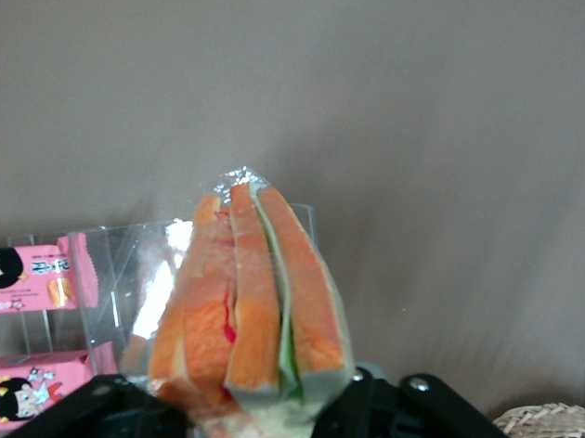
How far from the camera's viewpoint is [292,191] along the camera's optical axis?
34.0 cm

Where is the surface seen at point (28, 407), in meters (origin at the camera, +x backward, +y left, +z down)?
(-0.271, 0.200, 0.143)

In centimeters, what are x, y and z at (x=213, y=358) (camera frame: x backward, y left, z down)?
(-9.6, 2.1, 3.8)

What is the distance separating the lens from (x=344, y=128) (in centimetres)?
33.9

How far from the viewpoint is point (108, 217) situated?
332 mm

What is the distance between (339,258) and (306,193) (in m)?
0.070

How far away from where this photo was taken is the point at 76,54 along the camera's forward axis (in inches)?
12.70

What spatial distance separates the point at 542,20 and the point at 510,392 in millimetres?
373

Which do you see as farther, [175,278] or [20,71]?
[20,71]

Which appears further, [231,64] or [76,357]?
[231,64]

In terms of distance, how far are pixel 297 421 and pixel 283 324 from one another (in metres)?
0.027

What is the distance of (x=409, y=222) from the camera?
348 mm

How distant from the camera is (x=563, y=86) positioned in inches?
13.70

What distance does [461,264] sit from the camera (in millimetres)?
353

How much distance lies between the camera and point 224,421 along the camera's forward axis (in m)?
0.097

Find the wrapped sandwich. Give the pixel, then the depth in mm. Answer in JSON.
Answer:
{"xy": [250, 302], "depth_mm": 107}

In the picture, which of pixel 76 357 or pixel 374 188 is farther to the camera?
pixel 374 188

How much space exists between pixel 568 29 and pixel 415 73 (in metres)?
0.159
